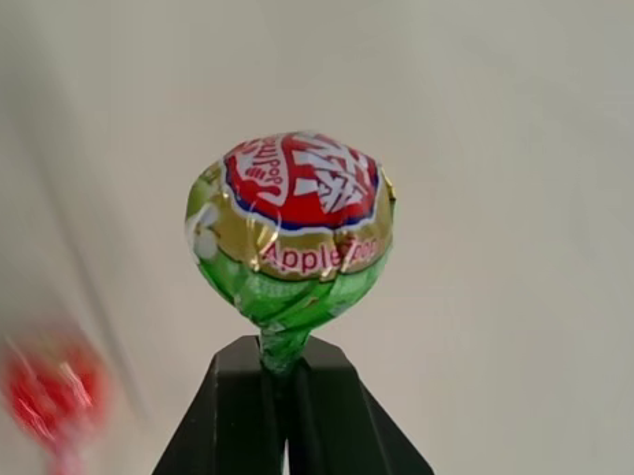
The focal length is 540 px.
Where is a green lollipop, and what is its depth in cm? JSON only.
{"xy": [292, 226], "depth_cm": 6.8}
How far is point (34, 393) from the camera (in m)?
0.14
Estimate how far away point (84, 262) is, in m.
0.15
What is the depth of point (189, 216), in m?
0.08
